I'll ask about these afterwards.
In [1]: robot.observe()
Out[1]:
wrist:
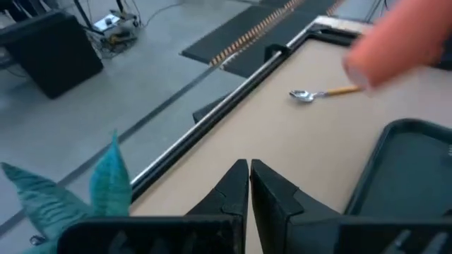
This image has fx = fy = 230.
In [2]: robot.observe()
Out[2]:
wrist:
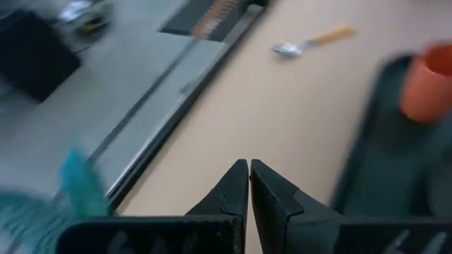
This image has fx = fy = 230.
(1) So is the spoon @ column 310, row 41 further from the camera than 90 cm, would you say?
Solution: no
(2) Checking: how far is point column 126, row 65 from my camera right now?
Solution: 226.9 cm
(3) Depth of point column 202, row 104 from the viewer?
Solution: 47.4 cm
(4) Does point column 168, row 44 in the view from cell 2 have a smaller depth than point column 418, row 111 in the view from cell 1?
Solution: no
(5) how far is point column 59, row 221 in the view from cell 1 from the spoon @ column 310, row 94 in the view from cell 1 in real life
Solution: 51.2 cm
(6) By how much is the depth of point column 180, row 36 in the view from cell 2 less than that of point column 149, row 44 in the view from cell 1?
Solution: 63.2 cm
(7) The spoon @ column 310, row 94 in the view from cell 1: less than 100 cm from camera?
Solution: yes
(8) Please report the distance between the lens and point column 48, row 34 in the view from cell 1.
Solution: 208.4 cm
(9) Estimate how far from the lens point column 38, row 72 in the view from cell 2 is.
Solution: 216.9 cm
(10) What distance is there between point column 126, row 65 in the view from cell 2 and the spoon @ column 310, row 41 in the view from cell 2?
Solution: 218.2 cm
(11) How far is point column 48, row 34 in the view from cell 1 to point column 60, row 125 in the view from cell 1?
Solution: 84.8 cm
